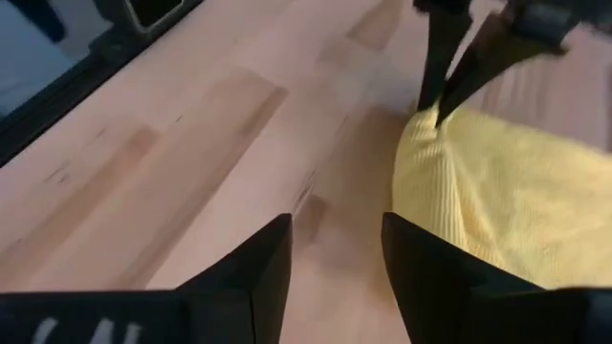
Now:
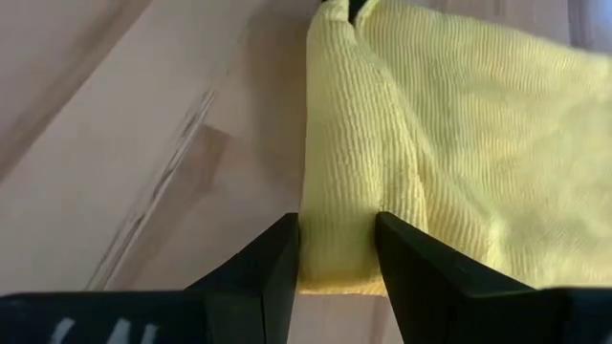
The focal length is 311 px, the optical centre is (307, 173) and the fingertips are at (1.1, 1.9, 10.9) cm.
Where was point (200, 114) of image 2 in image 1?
[309, 186]
